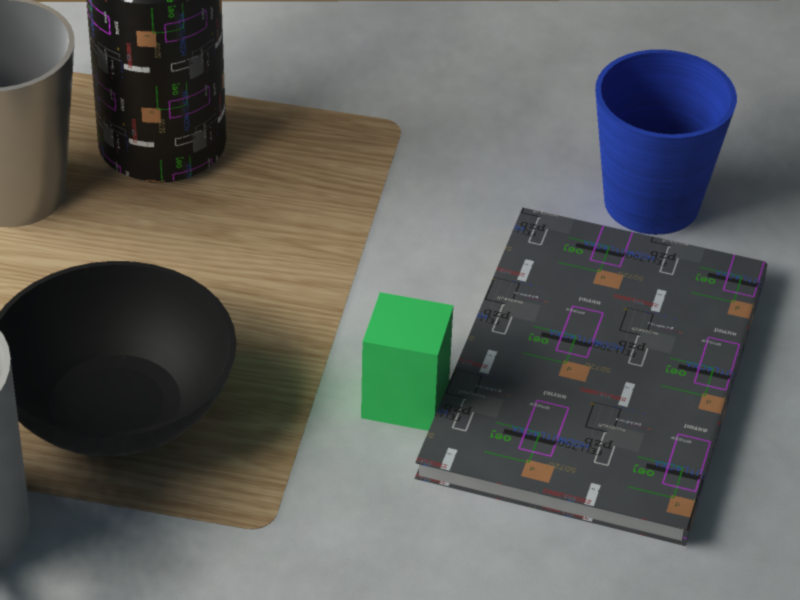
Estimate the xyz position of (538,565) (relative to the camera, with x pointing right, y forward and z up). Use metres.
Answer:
(0.067, 1.145, -0.128)

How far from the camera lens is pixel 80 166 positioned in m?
1.350

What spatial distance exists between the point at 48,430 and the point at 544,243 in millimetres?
305

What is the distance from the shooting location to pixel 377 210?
1.330 m

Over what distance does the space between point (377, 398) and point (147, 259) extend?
6.83 inches

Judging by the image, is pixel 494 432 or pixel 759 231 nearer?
pixel 494 432

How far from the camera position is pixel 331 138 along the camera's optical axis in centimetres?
137.4

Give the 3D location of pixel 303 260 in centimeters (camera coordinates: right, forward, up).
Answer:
(-5.3, 129.8, 2.2)

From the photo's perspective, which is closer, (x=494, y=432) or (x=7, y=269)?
(x=494, y=432)

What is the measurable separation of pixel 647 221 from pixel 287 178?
205mm

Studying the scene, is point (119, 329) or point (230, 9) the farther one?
point (230, 9)

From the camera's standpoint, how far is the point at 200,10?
126.6cm

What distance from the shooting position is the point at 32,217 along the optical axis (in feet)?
4.298

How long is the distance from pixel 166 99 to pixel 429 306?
0.206 m

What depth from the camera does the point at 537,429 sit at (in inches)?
46.98

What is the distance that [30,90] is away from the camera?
1.238 m

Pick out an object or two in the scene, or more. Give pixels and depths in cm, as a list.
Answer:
- block (406, 360): 117.7 cm
- cup (657, 164): 127.5 cm

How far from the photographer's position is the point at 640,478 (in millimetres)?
1171
